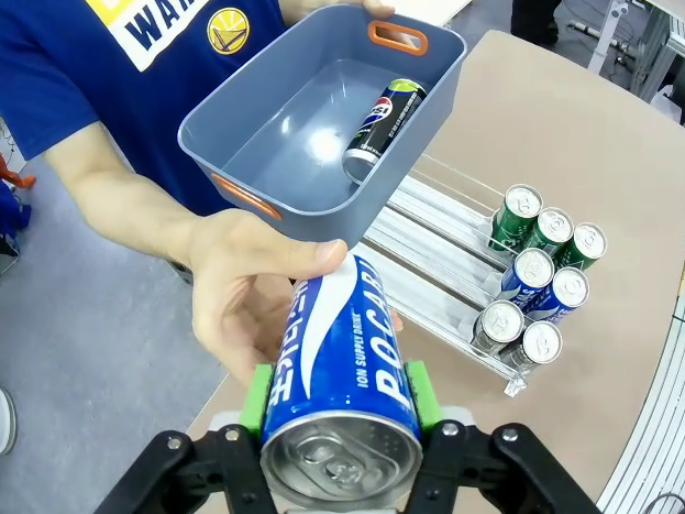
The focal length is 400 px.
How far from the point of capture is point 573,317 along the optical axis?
54.8 cm

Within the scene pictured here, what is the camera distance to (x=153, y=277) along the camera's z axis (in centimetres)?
168.9

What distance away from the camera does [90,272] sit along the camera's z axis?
1751 mm

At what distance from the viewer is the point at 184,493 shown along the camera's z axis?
9.0cm

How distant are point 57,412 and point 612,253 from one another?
2176mm

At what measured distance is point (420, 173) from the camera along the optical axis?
681 millimetres

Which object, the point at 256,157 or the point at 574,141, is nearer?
the point at 256,157

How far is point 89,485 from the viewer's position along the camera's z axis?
1298 mm

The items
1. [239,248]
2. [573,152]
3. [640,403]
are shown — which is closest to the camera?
[239,248]

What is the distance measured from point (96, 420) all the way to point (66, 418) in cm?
20.2

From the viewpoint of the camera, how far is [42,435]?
1.40 metres

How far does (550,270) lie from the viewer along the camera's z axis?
1.444ft

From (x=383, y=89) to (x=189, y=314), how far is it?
4.612 feet

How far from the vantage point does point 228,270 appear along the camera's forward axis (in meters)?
0.21

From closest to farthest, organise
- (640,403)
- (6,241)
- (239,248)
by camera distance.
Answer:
(239,248), (640,403), (6,241)

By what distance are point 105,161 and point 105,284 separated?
1626mm

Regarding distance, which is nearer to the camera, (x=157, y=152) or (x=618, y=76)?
(x=157, y=152)

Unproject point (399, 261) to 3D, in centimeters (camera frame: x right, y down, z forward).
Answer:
(9.0, 0.7, 62.0)

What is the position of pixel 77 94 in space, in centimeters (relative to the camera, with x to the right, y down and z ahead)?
(-29.7, -18.3, 34.8)

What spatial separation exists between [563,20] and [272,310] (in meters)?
3.00

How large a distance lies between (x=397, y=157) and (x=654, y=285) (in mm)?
553

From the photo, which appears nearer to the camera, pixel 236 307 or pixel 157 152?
pixel 236 307

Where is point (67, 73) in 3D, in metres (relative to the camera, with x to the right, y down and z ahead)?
(-0.303, -0.203, 0.328)
